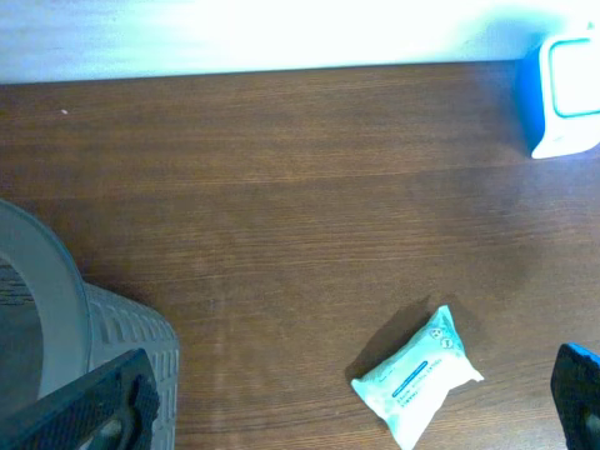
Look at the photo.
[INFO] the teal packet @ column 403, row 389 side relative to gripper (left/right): right
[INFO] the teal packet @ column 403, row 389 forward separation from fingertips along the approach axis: 22.9 centimeters
